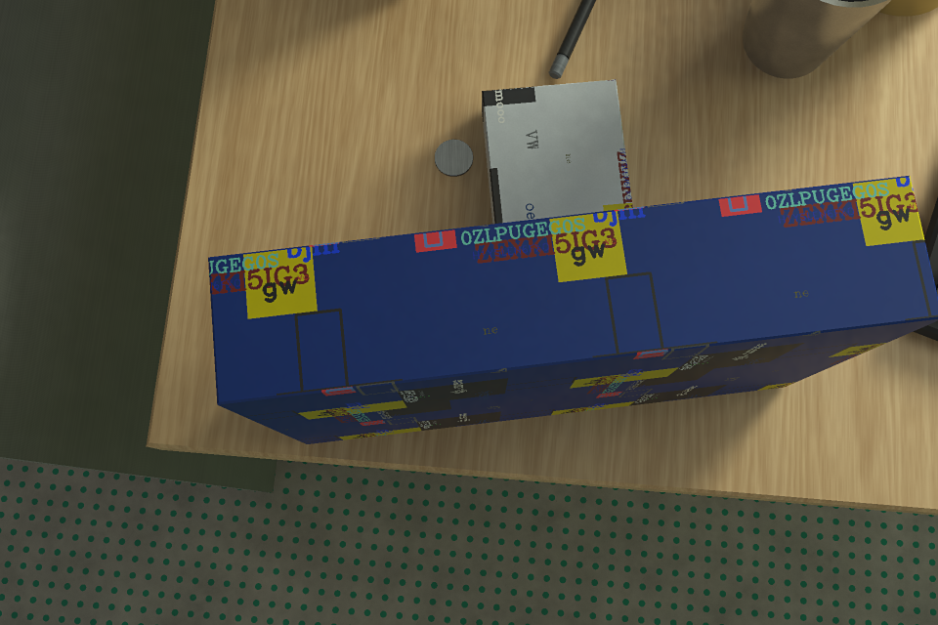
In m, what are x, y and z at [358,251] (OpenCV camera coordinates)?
(-0.040, -0.022, 0.345)

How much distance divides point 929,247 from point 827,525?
3.209ft

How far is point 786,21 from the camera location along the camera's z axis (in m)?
0.492

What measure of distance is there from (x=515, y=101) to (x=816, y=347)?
22.8 centimetres

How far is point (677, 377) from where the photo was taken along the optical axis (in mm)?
415

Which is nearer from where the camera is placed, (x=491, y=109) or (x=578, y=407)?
(x=578, y=407)

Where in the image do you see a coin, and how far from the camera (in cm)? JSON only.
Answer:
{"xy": [453, 157], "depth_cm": 54.3}

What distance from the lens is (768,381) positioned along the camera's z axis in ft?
1.557

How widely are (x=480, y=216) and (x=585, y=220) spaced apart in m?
0.195

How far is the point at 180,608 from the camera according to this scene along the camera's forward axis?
1373 millimetres

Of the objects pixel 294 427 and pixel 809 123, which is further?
pixel 809 123

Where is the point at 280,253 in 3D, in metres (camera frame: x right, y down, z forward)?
(-0.069, -0.022, 0.345)

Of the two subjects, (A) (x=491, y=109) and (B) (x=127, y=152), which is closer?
(A) (x=491, y=109)

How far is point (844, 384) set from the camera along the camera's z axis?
1.688 feet

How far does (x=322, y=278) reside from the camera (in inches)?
13.51

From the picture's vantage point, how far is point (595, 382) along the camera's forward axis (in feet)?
1.304

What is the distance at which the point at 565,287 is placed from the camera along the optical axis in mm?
342

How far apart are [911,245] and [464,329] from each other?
0.165m
